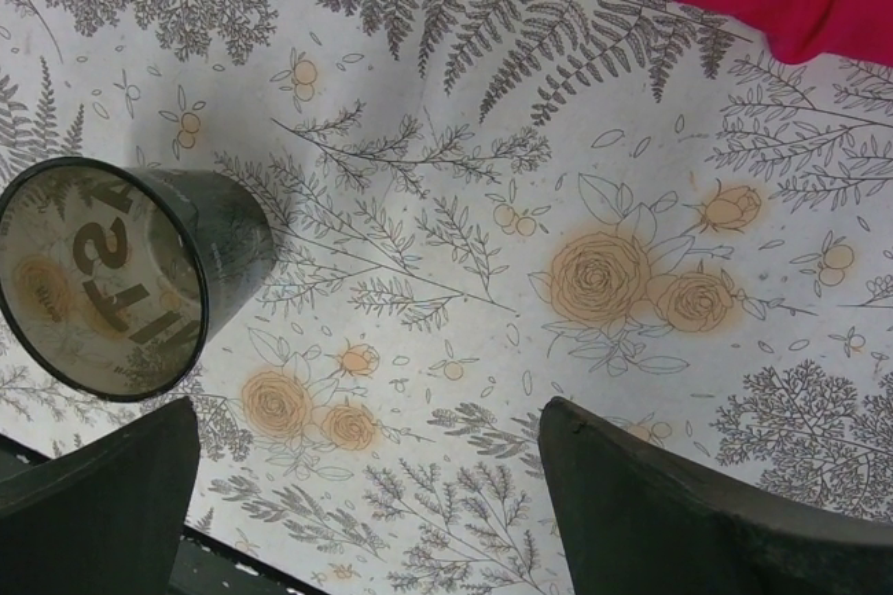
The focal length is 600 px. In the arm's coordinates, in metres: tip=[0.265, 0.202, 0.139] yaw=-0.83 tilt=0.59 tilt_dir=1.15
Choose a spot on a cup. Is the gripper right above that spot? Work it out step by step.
Cup: at (132, 253)
Going straight down, the gripper lands at: (446, 281)
Offset right in the image ≈ -0.142 m
Offset up in the image ≈ 0.013 m
Image right, in the arm's axes = (cos(yaw), sin(yaw)) = (cos(-0.83), sin(-0.83)) = (0.675, -0.738)
Image up, in the arm's axes = (-sin(yaw), cos(yaw)) = (0.738, 0.675)
Move = offset right × image right + offset up × image up = -0.142 × (0.675, -0.738) + 0.013 × (0.738, 0.675) = (-0.086, 0.114) m
Goal = tip + move = (0.265, 0.202) + (-0.086, 0.114) = (0.179, 0.316) m
Distance to move = √((-0.086)² + 0.114²) = 0.143 m
Lined up (within 0.02 m)? 0.143 ≥ 0.02, so no
